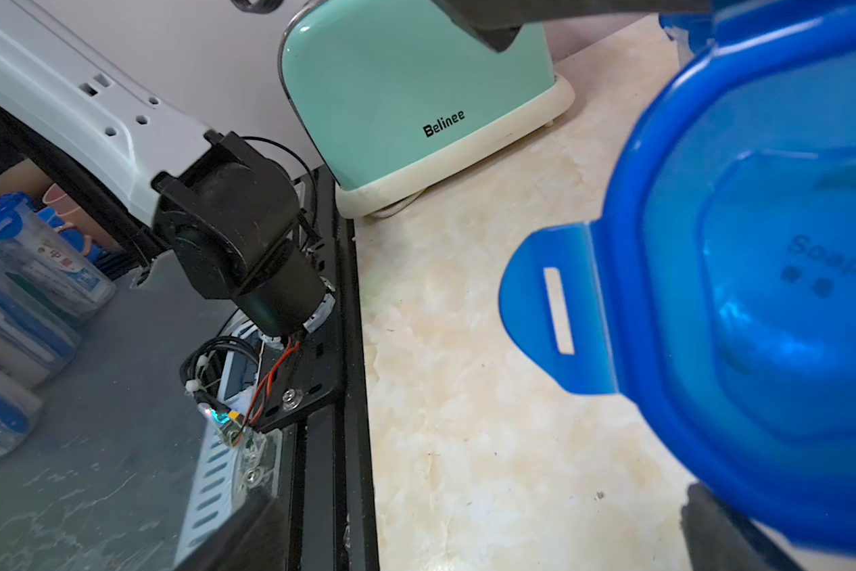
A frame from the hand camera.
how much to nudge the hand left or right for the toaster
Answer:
Just about 7.7 centimeters left.
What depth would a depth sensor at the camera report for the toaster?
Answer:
Close to 43.8 centimeters.
